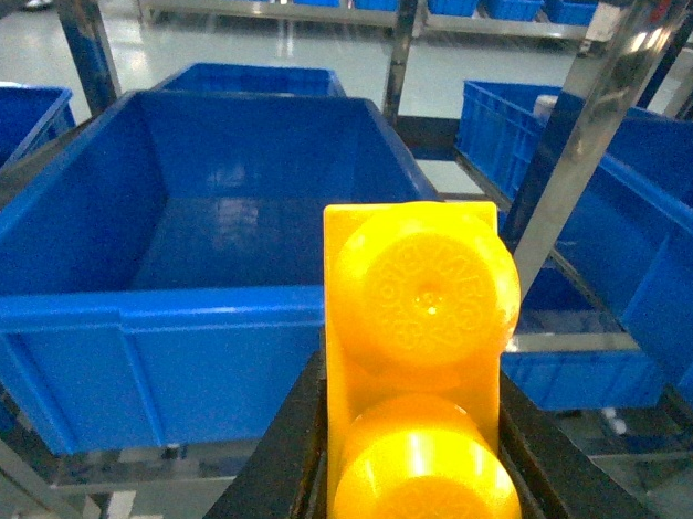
The distance between the lens and the point at (647,277) is 491 mm.
In camera coordinates, the yellow block at (419,359) has a depth of 66 mm.
The point at (328,284) sits 69 mm from the camera.
Straight-line distance, the point at (328,284) to the yellow block at (419,359): 18 mm.
Of the two, the point at (207,319) and the point at (681,225), the farther is the point at (681,225).
The point at (391,341) is at a depth of 66 mm.
